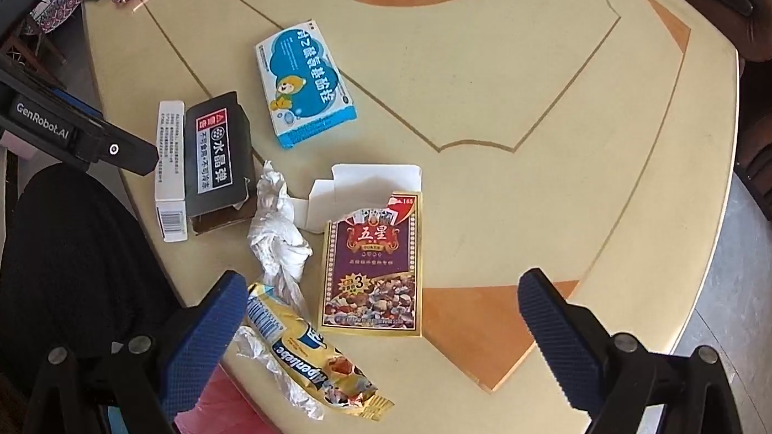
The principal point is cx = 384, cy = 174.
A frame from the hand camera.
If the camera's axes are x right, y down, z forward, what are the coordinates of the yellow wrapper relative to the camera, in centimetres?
(-3.1, 10.5, 16.1)
